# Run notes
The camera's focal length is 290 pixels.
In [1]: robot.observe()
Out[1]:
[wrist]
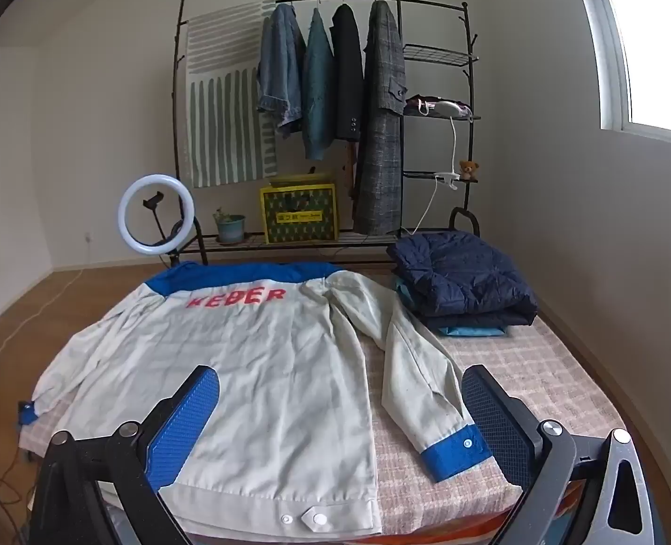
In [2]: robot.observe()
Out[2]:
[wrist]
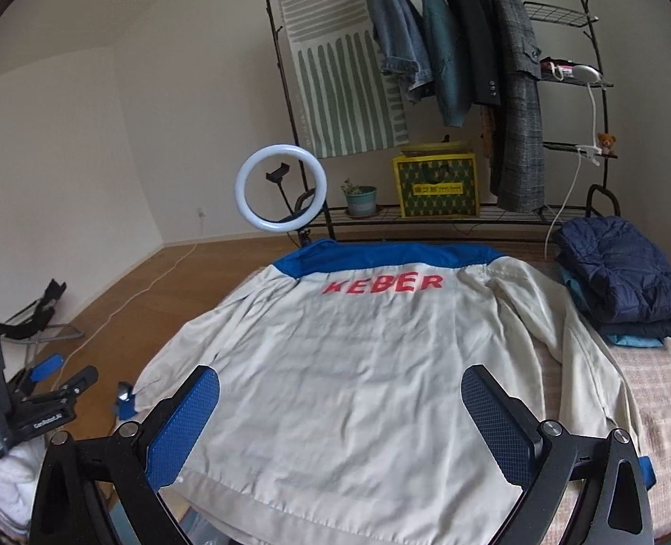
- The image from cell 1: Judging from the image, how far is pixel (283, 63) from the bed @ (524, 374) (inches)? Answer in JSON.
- {"answer_in": 43.5}
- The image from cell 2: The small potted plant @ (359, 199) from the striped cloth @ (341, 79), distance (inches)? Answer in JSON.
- {"answer_in": 20.9}
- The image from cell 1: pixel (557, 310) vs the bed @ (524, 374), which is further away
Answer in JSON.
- {"answer": "pixel (557, 310)"}
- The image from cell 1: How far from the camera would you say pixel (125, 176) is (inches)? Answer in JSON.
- {"answer_in": 60.1}
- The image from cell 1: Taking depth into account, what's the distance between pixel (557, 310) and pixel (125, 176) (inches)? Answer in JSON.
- {"answer_in": 102.1}
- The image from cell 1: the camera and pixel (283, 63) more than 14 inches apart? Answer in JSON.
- {"answer": true}
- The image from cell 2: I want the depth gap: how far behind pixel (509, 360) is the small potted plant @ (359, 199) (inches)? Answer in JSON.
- {"answer_in": 34.1}
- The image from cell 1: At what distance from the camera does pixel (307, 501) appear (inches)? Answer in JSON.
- {"answer_in": 9.5}
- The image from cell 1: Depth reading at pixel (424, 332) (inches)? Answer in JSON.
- {"answer_in": 20.0}
